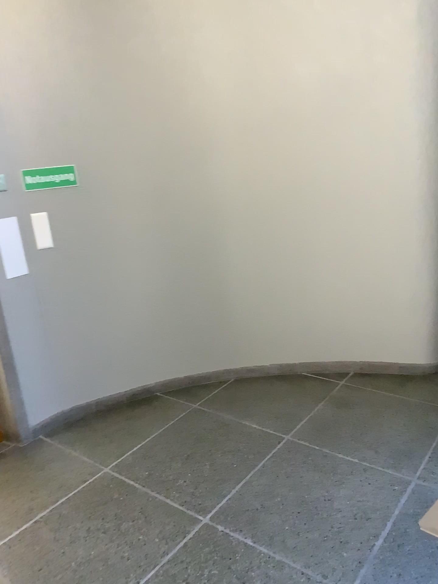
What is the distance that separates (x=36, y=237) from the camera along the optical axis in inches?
110

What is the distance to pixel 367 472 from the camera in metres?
2.33

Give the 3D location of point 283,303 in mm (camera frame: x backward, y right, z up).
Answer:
(-3318, 443, -122)

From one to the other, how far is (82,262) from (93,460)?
115cm

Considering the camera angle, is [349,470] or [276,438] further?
[276,438]

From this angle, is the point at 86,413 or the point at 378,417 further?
the point at 86,413

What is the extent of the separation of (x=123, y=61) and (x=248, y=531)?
2538mm

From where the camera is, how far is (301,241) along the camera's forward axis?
10.5ft

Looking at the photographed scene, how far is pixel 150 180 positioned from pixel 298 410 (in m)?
1.67

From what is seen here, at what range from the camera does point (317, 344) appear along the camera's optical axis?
133 inches

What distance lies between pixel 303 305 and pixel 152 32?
193 centimetres

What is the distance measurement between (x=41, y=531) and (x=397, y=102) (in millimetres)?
2916

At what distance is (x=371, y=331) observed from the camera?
3.28m

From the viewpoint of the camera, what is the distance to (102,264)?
303 cm

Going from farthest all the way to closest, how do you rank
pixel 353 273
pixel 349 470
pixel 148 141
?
pixel 353 273 > pixel 148 141 > pixel 349 470

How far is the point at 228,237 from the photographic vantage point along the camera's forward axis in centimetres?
319

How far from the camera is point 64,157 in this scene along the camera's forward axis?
2.80 metres

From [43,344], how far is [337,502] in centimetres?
186

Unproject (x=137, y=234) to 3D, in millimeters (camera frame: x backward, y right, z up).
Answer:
(-3064, -511, 319)

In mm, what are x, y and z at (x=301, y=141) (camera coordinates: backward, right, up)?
(-3016, 516, 894)

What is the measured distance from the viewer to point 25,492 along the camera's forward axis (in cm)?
242

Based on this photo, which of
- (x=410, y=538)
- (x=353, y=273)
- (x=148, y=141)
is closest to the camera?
(x=410, y=538)
